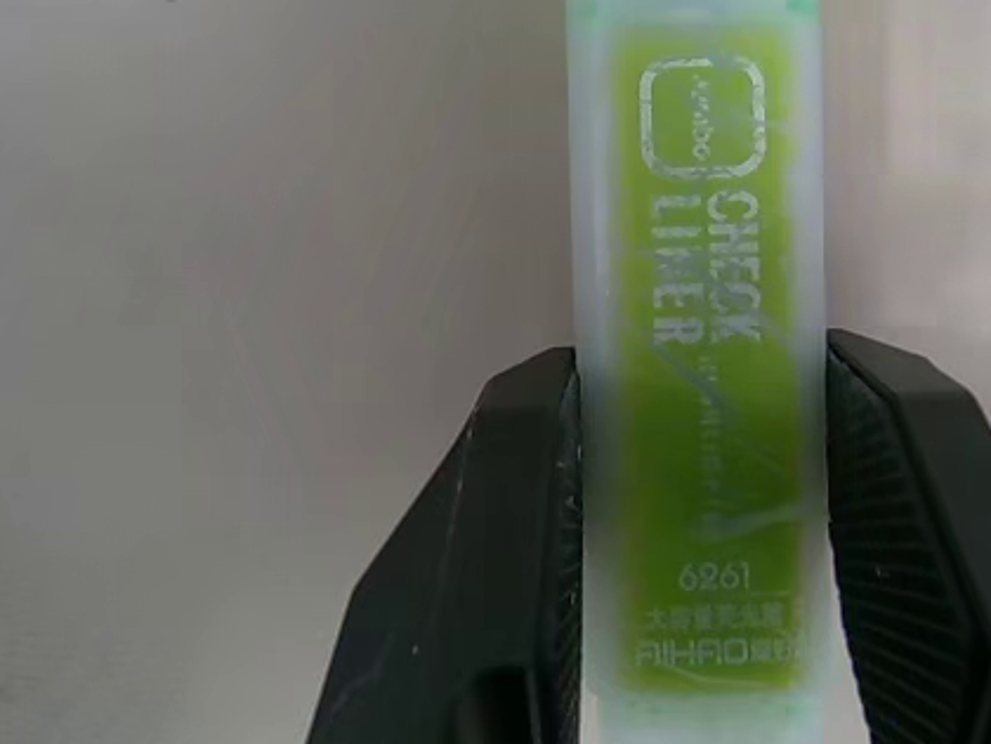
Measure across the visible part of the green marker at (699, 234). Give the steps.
True span ~ 2.2 cm
Opposite edges: (574, 237), (821, 232)
Span in pixels = sqrt((821 - 574)**2 + (237 - 232)**2) = 247 px
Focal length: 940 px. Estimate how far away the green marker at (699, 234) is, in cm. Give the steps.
Distance from the camera = focal length * true span / span in pixels = 940 * 2.2 / 247 = 8.4 cm
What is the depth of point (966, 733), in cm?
6.1
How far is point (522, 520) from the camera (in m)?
0.066
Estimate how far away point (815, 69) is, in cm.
8.0
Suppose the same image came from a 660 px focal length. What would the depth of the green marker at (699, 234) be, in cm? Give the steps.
Distance from the camera = focal length * true span / span in pixels = 660 * 2.2 / 247 = 5.9 cm
